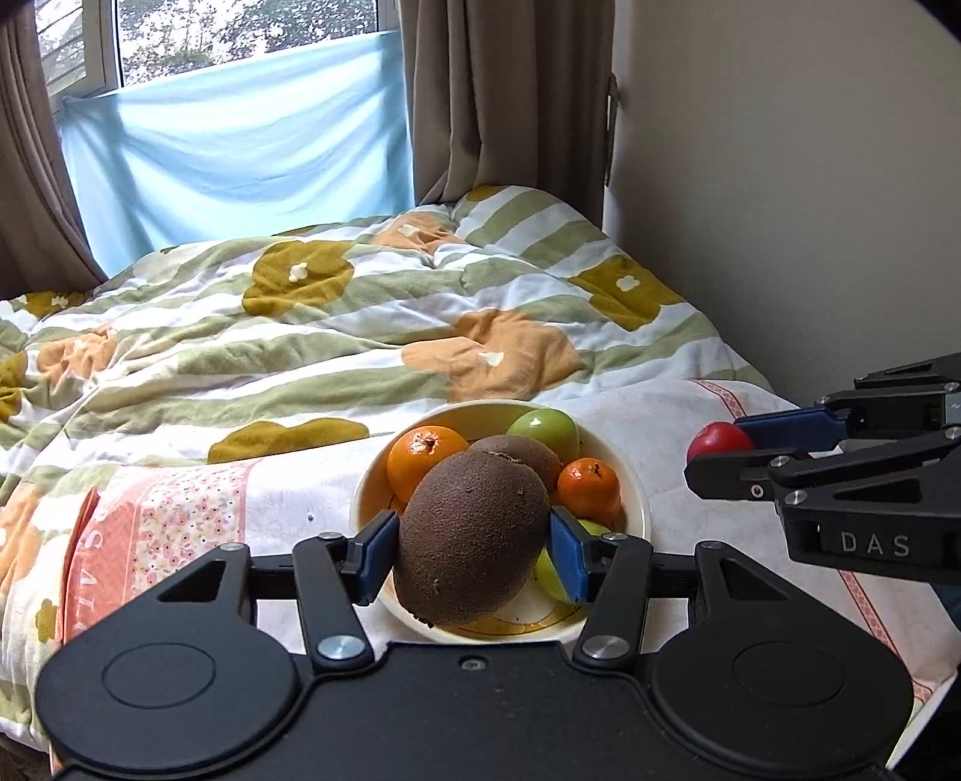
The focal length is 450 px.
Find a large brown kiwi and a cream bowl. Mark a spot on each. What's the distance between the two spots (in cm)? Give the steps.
Large brown kiwi: pixel (470, 537), depth ~ 12.9 cm
Cream bowl: pixel (636, 481), depth ~ 30.2 cm
Gap across the image ~ 11.6 cm
Depth gap = 30.2 - 12.9 = 17.3 cm
Straight-line distance = sqrt(gap across the image**2 + depth gap**2) = sqrt(11.6**2 + 17.3**2) = 20.8 cm
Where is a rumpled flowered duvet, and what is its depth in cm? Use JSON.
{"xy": [301, 336], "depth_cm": 75.4}
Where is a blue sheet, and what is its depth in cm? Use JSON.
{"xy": [239, 143], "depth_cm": 106.4}
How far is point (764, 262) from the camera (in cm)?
79.5
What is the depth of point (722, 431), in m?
0.163
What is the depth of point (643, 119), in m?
1.008
